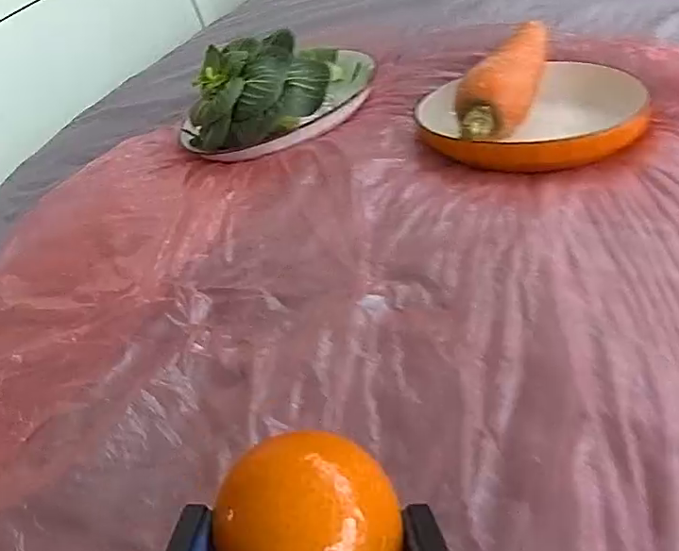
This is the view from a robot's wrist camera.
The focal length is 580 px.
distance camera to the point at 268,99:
0.45 m.
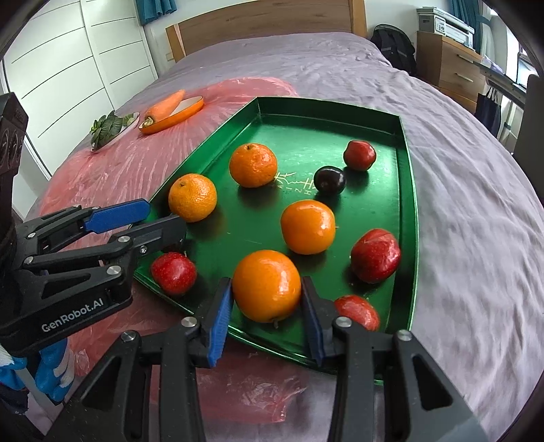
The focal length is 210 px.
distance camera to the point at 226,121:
0.24 m.
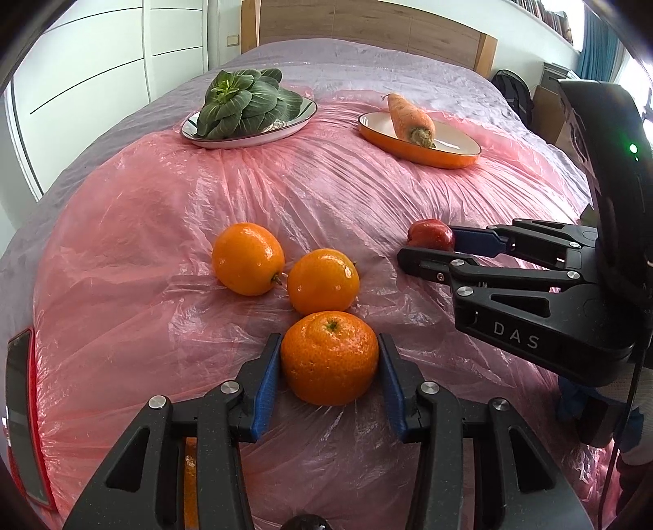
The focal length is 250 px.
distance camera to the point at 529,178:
0.26 m.
